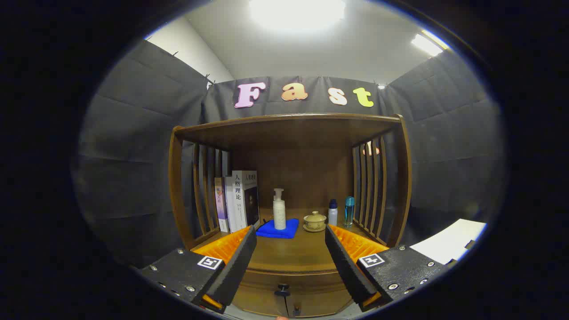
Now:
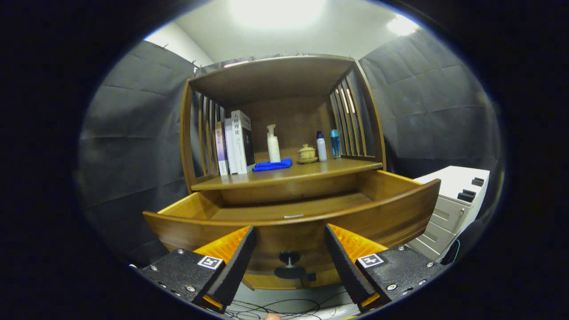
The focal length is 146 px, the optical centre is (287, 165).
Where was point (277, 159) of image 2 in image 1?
[282, 225]
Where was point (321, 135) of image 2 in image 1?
[334, 205]
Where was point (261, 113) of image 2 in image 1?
[269, 165]
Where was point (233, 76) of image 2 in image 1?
[231, 132]
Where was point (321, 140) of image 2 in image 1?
[333, 211]
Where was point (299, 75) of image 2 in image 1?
[320, 133]
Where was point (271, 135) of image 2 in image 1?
[278, 199]
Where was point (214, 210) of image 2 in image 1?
hidden
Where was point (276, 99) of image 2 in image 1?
[289, 148]
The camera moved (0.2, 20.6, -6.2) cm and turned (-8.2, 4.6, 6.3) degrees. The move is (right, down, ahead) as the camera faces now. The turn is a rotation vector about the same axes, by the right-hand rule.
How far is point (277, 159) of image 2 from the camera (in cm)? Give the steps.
Same point in image 1: (282, 225)
Lens distortion: too large to triangulate
Estimated depth: about 57.5 cm
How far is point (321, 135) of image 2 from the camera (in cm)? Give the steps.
Same point in image 1: (334, 205)
Lens distortion: too large to triangulate
Estimated depth: about 56.5 cm
